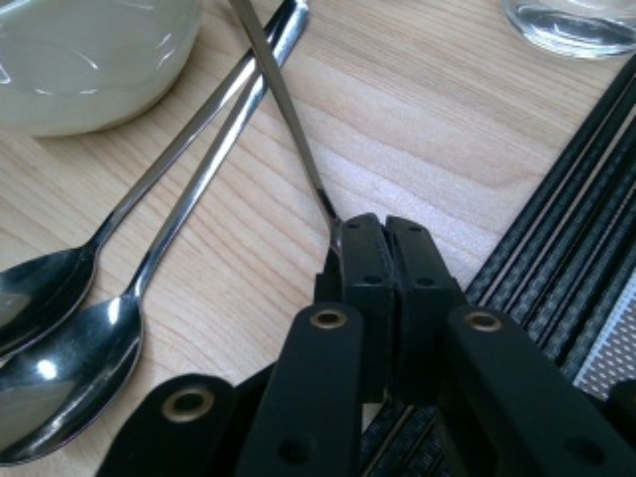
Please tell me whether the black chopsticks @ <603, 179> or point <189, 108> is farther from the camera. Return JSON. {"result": "point <189, 108>"}
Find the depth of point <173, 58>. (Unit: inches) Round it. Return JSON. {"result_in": 6}
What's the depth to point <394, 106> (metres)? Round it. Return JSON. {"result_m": 0.15}
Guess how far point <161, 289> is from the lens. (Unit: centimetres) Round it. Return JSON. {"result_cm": 14}
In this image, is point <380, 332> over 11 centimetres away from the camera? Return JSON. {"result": false}
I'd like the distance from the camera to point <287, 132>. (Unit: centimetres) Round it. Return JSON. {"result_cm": 16}
